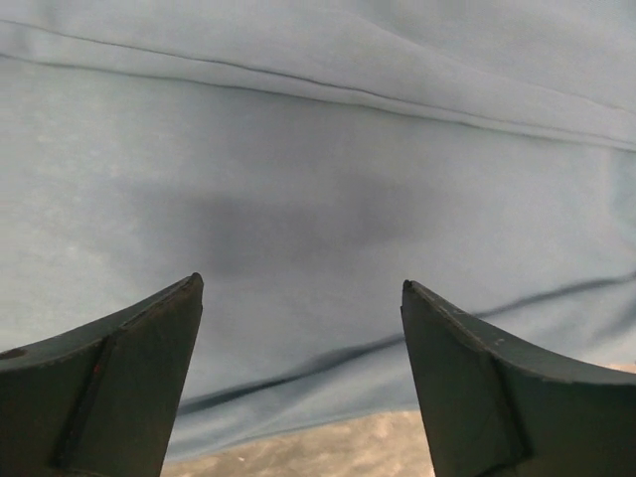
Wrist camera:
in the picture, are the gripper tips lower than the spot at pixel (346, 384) No.
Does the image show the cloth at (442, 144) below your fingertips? No.
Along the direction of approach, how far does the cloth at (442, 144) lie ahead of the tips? 85 mm forward.
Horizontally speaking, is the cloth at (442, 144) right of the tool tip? yes
